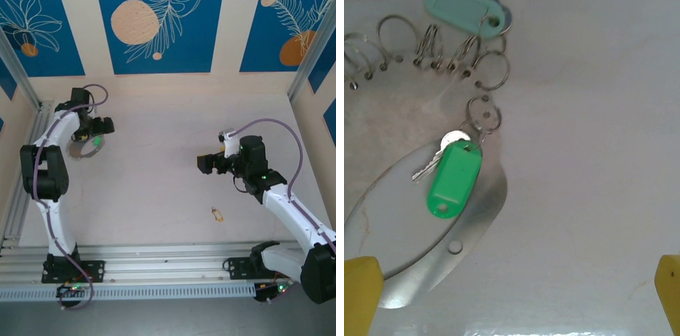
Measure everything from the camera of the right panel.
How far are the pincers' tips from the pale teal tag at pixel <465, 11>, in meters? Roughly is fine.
Approximately 0.14 m.
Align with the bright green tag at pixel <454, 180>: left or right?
Left.
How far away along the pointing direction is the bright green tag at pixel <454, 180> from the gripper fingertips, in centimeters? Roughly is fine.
Approximately 7 cm.
